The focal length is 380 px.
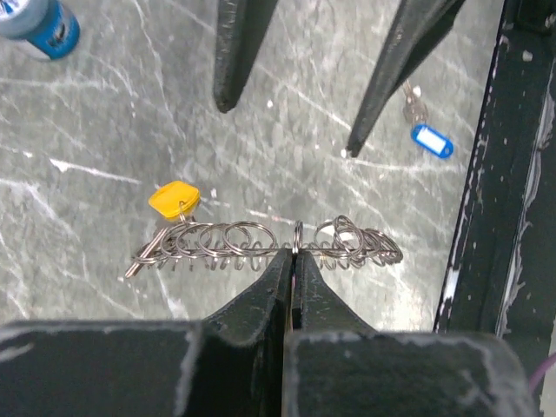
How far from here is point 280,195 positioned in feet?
1.296

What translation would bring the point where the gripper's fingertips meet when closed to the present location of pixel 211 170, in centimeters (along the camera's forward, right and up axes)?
(25.4, -7.6, 5.8)

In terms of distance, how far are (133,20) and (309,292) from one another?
43.4 cm

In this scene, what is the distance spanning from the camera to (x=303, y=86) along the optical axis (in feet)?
1.328

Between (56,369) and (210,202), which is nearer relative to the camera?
(56,369)

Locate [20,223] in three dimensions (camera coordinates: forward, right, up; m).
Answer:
(0.412, -0.265, -0.016)

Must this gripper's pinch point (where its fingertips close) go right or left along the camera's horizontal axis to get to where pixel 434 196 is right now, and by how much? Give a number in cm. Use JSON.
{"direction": "right", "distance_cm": 15.8}

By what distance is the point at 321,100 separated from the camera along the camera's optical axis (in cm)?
40.2

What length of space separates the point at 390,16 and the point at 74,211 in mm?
399

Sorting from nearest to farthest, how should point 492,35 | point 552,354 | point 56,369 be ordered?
point 56,369 → point 552,354 → point 492,35

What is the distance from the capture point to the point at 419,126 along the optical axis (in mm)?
389

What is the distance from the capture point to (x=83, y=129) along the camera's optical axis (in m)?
0.417

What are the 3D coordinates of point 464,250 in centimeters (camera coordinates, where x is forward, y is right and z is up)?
(37.5, 19.5, -4.4)

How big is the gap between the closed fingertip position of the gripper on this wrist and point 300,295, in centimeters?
5.4

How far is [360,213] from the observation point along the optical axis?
1.270 feet

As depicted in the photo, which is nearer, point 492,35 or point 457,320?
point 457,320

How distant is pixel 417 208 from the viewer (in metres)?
0.383

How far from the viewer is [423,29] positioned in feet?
0.355

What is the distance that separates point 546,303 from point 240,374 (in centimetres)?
42.7

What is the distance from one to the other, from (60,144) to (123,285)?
164 millimetres

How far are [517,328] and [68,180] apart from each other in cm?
49.1

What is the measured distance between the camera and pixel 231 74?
126 millimetres

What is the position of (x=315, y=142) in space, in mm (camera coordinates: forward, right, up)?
(398, 41, 70)

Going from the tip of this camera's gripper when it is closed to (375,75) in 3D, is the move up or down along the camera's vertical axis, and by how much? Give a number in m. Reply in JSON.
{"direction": "up", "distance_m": 0.060}

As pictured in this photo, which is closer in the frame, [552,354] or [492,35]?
[552,354]

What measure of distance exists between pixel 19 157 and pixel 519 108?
1.763ft

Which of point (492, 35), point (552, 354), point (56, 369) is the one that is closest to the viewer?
point (56, 369)
